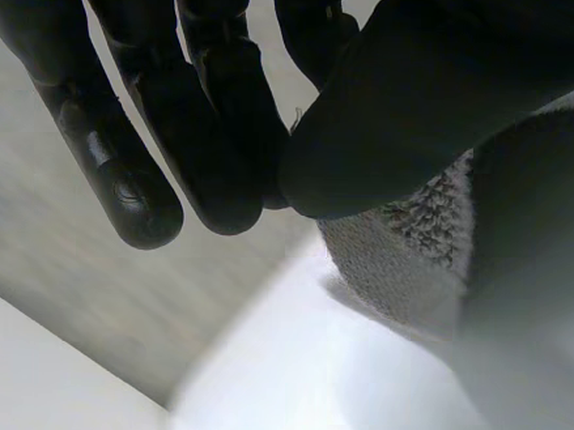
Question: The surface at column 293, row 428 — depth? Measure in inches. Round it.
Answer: 15 in.

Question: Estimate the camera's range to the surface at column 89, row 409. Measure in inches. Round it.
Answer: Roughly 21 in from the viewpoint.

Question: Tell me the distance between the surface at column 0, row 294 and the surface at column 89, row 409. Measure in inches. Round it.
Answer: Approximately 7 in.

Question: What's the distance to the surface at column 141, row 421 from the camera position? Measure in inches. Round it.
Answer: The depth is 23 in.

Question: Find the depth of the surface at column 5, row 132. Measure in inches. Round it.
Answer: I'd estimate 22 in.

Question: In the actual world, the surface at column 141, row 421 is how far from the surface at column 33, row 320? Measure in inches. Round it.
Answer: About 7 in, straight-line.

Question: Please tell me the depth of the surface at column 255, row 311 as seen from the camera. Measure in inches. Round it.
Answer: Roughly 25 in.

